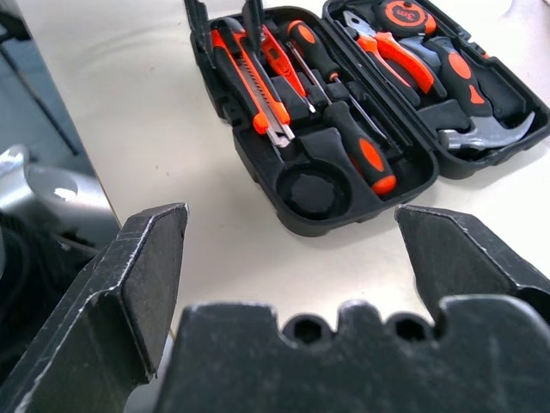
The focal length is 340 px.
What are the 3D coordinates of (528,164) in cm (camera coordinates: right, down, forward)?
(22.7, -3.6, 29.8)

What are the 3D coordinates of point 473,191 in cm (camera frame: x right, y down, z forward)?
(16.5, -1.2, 27.5)

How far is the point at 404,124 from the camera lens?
0.288 meters

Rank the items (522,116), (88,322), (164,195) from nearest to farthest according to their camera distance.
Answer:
(88,322)
(164,195)
(522,116)

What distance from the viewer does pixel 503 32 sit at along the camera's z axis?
40.6 cm

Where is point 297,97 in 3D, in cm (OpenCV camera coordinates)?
(2.3, -9.5, 29.9)

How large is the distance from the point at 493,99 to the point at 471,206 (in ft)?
0.422

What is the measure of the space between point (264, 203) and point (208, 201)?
0.042 meters

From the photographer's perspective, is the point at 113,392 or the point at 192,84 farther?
the point at 192,84

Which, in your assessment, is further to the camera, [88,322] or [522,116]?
[522,116]

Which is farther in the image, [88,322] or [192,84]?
[192,84]

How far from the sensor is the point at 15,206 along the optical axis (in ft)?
1.161

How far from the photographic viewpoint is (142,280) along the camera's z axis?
0.214 ft

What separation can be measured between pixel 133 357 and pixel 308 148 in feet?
0.744

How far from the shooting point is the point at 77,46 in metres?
0.335

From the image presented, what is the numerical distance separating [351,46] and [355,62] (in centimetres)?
2.6

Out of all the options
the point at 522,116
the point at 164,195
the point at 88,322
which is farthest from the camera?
the point at 522,116

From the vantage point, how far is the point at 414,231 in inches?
3.69

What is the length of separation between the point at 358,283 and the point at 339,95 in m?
0.170

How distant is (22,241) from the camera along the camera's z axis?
0.299 metres

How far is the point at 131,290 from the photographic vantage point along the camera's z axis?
6.1 cm

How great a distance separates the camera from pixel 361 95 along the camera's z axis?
311mm
